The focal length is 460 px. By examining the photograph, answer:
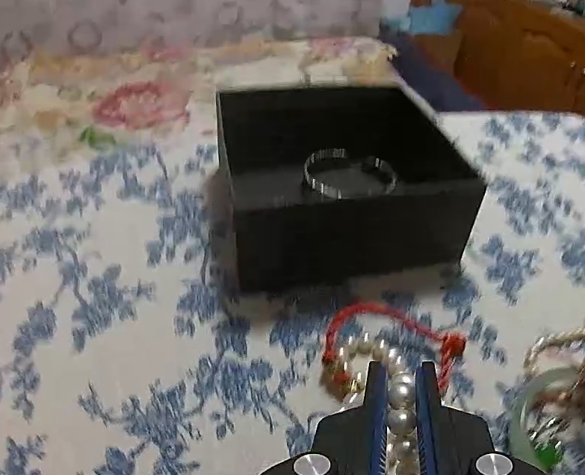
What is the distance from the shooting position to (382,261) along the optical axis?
0.782ft

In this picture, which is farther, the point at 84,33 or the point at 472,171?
the point at 84,33

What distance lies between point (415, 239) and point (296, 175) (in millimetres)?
111

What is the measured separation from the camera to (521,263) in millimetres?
255

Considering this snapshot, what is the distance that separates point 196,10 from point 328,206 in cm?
200.1

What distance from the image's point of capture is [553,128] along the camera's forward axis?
1.339 feet

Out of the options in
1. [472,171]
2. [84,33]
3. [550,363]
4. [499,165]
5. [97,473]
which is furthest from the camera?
[84,33]

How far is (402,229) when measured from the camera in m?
0.225

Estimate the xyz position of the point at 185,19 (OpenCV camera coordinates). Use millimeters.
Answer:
(-526, -967, 1882)

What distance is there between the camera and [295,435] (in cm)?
17.6

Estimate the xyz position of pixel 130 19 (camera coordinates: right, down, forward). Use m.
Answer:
(-0.766, -0.947, 1.796)

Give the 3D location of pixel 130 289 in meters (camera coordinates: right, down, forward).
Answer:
(-0.088, 0.026, 0.235)

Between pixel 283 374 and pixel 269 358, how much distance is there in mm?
11

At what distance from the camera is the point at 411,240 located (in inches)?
9.10

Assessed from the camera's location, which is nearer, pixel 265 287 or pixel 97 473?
pixel 97 473

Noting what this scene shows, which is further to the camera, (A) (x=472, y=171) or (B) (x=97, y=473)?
(A) (x=472, y=171)

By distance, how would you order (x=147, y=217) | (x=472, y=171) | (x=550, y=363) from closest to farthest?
(x=550, y=363) → (x=472, y=171) → (x=147, y=217)

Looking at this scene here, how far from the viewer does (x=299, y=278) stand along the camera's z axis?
23.3cm

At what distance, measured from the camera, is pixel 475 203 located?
223mm

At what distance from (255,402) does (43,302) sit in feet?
0.437

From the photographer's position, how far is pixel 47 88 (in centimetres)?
109.4

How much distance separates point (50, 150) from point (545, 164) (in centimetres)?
91.9

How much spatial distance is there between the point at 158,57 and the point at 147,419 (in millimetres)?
1314
